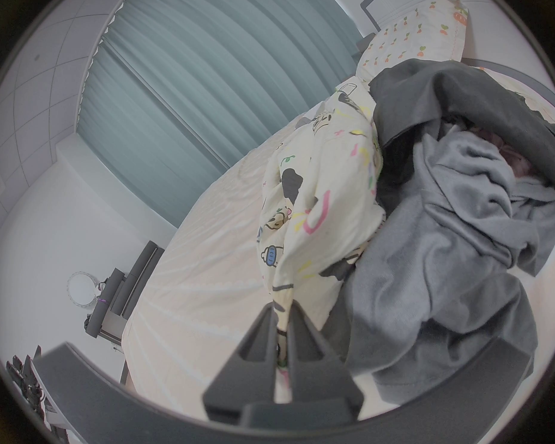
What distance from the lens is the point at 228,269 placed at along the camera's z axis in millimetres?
271

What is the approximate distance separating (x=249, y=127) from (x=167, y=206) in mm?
1768

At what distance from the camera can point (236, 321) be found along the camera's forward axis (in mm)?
182

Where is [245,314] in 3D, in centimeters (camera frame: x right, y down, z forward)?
(-4.1, 11.9, 18.1)

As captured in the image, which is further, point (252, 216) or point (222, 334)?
point (252, 216)

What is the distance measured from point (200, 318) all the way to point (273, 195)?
0.803 feet

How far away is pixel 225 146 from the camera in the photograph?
4.536 feet

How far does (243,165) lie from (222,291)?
84.2cm

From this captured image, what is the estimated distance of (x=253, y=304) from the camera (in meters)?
0.183

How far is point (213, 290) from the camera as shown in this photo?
0.846 feet

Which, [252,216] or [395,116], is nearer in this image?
[395,116]

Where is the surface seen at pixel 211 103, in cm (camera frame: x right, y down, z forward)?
(-58.2, -104.6, 109.3)

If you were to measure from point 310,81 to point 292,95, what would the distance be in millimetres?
184

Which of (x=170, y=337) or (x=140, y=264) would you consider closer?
(x=170, y=337)

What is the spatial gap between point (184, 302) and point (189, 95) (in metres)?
1.616

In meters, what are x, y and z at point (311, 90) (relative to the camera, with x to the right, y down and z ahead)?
(0.269, -1.043, 0.985)

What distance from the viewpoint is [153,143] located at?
4.446ft

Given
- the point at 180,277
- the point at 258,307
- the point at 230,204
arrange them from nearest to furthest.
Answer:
the point at 258,307 < the point at 180,277 < the point at 230,204

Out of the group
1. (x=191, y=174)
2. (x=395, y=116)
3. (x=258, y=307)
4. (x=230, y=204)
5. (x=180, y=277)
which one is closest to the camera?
(x=395, y=116)

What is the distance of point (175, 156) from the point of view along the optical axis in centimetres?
147.7

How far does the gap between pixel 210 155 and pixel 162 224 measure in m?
1.612

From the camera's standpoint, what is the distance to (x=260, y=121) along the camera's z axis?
47.28 inches

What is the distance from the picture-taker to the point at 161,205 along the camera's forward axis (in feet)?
6.834
